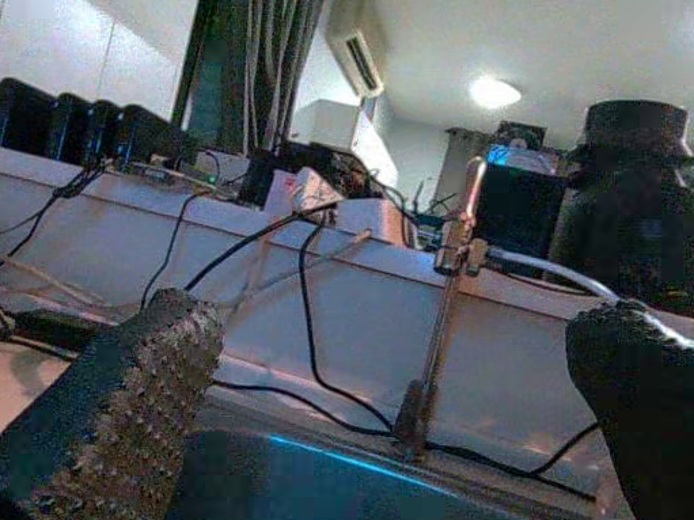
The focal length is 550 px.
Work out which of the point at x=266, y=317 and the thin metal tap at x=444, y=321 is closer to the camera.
the thin metal tap at x=444, y=321
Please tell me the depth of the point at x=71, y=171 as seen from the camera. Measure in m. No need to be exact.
approximately 0.77m
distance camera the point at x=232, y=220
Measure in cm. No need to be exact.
approximately 71cm
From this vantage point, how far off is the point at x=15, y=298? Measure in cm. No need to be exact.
approximately 78cm
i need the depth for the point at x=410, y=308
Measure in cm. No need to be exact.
approximately 66cm
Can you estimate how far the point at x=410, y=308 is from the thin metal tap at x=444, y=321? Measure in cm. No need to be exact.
approximately 6cm
